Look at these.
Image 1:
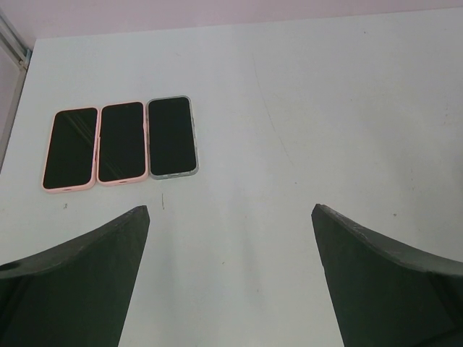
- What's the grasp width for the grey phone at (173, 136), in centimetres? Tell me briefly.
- About 7.0 centimeters.
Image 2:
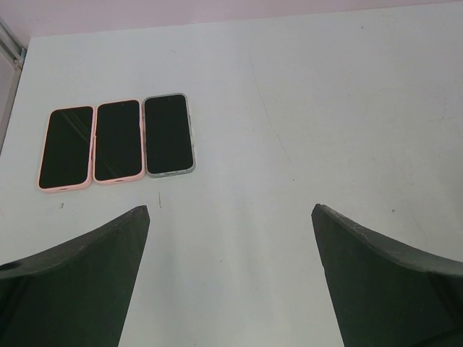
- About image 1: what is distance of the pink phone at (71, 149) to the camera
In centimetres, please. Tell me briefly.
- The camera is 43.9 centimeters from the pink phone at (71, 149).
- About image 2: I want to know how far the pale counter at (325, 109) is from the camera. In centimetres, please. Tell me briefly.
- Around 49.0 centimeters.
